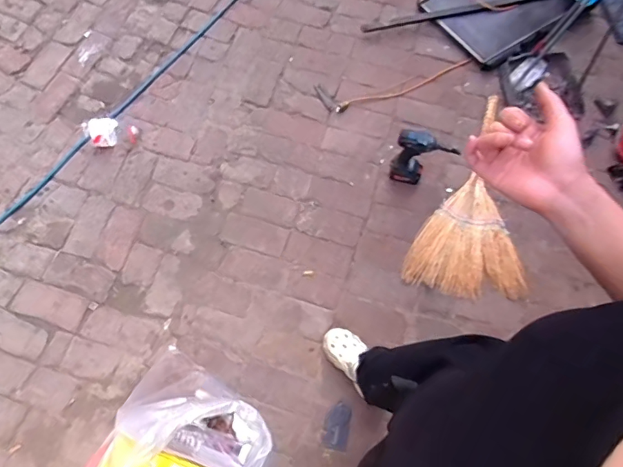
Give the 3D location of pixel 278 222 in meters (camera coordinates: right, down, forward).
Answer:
(-0.119, -0.038, 1.644)

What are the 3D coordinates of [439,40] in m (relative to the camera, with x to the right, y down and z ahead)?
(0.540, -0.811, 1.942)

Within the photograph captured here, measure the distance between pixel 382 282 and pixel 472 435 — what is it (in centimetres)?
122.8

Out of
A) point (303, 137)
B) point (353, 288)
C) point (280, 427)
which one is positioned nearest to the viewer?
point (280, 427)

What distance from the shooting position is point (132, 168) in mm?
1698

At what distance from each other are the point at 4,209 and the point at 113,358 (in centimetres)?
66.0

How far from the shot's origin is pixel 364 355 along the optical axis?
1382mm

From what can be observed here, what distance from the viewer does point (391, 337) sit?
152.4 cm

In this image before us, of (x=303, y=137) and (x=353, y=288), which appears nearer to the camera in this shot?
(x=353, y=288)

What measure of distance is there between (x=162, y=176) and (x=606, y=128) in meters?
1.75

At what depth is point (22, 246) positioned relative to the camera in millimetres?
1565

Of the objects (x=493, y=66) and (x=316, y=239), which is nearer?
(x=316, y=239)

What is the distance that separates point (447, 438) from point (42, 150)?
1.78 m

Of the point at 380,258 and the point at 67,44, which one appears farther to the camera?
the point at 67,44

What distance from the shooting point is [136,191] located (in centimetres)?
166.1

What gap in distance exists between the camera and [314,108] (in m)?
1.80

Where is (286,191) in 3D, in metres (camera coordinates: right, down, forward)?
(-0.091, -0.155, 1.693)

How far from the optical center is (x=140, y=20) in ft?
6.25

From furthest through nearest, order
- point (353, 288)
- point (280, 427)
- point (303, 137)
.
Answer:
1. point (303, 137)
2. point (353, 288)
3. point (280, 427)

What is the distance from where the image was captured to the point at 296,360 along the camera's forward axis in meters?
1.49

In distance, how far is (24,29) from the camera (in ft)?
6.04

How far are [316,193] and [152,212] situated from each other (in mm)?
592

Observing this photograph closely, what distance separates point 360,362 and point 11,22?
187.9cm
